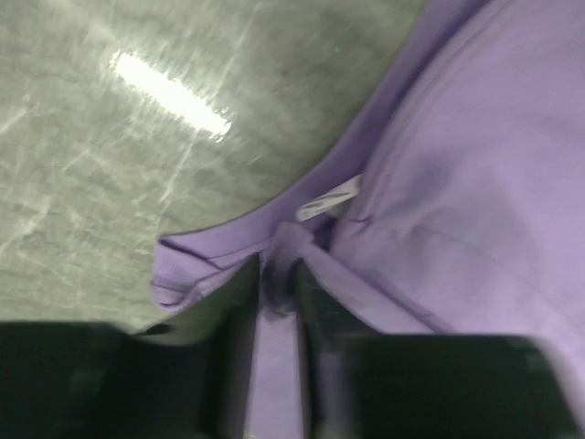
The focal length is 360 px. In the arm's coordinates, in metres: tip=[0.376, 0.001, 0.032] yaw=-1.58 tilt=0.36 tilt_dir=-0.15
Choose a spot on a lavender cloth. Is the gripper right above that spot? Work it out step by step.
Lavender cloth: at (460, 237)
Going straight down, the gripper lands at: (276, 261)
Offset right in the picture ≈ 0.083 m
Offset up in the picture ≈ 0.003 m
Picture right, in the arm's axes = (cos(yaw), sin(yaw)) = (cos(-1.58), sin(-1.58)) = (-0.009, -1.000)
Picture up, in the arm's axes = (-sin(yaw), cos(yaw)) = (1.000, -0.009)
Move = offset right · picture right + offset up · picture up = 0.083 · (-0.009, -1.000) + 0.003 · (1.000, -0.009) = (0.002, -0.083) m
New position = tip + move = (0.376, 0.001) + (0.002, -0.083) = (0.378, -0.082) m
Length of the move = √(0.002² + (-0.083)²) = 0.083 m
Lined up (within 0.02 m)? 0.083 ≥ 0.02, so no
